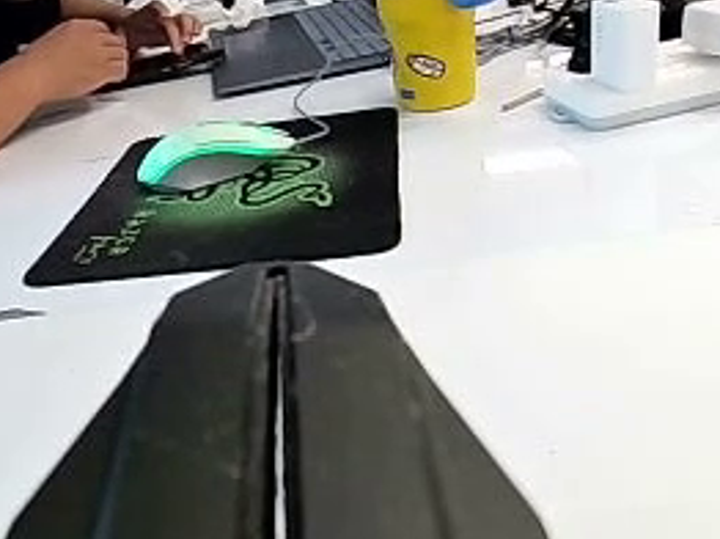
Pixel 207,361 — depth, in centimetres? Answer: 7.3 cm
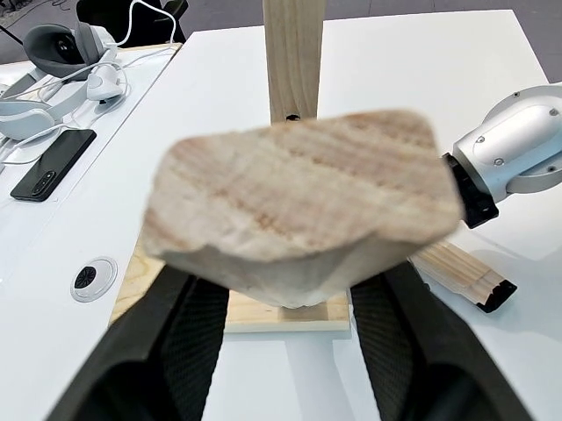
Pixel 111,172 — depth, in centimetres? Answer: 42.8 cm
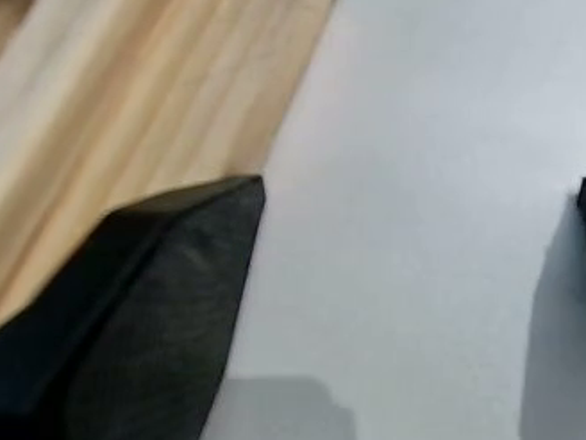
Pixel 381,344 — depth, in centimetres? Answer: 9.4 cm
